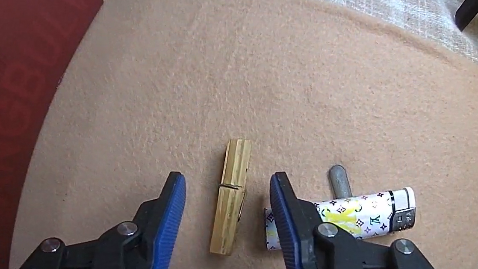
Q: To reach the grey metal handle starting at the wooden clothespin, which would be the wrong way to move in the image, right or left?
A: Left.
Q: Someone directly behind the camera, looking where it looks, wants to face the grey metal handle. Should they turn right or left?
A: Right.
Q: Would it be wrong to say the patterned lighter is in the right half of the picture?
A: No.
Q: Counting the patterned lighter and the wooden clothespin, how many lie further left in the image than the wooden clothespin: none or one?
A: None.
